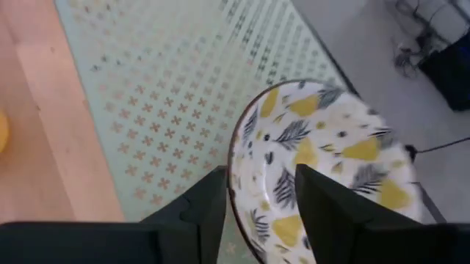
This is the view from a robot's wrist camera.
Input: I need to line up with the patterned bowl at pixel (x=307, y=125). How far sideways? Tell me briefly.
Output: Roughly 3.8 centimeters to the right for the patterned bowl at pixel (x=307, y=125).
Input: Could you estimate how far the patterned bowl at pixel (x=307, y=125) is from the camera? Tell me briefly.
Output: Close to 16.2 centimeters.
